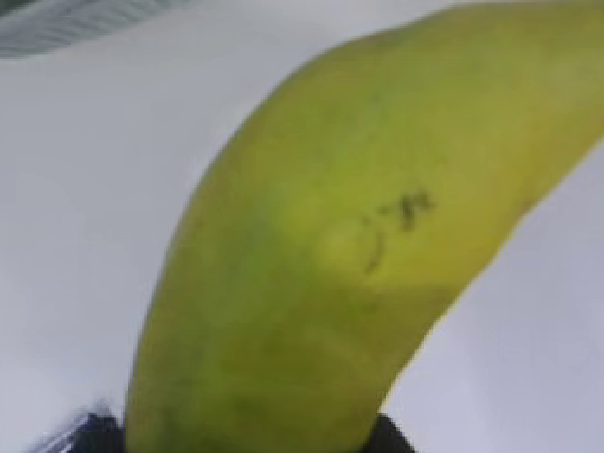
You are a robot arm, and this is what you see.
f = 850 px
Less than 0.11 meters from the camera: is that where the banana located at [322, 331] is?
Yes.
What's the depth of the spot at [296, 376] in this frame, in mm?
90
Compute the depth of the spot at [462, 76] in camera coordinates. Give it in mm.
91
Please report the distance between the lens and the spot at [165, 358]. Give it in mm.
94
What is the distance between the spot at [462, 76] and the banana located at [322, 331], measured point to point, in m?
0.030
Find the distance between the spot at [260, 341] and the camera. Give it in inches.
3.5
